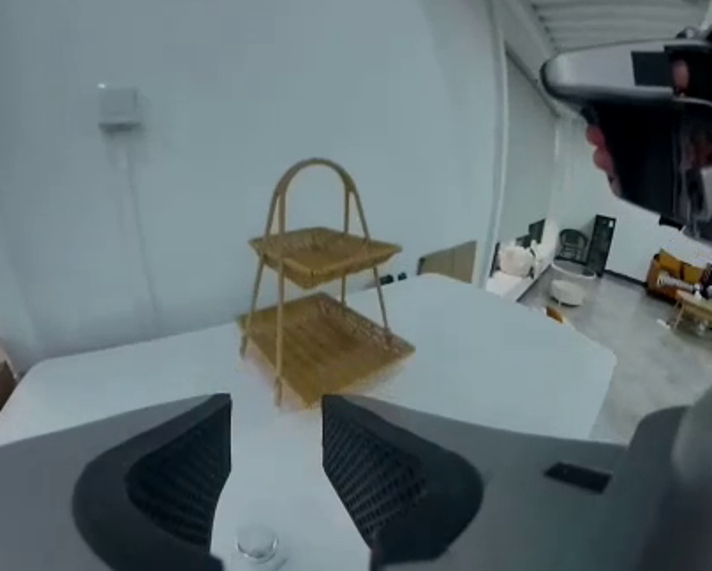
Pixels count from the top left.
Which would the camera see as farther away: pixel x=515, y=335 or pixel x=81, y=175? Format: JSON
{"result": "pixel x=515, y=335"}
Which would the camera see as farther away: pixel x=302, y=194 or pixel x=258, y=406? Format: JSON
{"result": "pixel x=302, y=194"}
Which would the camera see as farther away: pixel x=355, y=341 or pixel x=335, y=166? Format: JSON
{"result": "pixel x=355, y=341"}
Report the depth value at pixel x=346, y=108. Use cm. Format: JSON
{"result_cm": 70.5}
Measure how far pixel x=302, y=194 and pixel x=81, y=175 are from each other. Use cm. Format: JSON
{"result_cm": 54.0}
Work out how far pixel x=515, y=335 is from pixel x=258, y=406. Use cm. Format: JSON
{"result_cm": 56.5}
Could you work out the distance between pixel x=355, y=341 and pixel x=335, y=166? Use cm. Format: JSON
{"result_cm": 31.5}
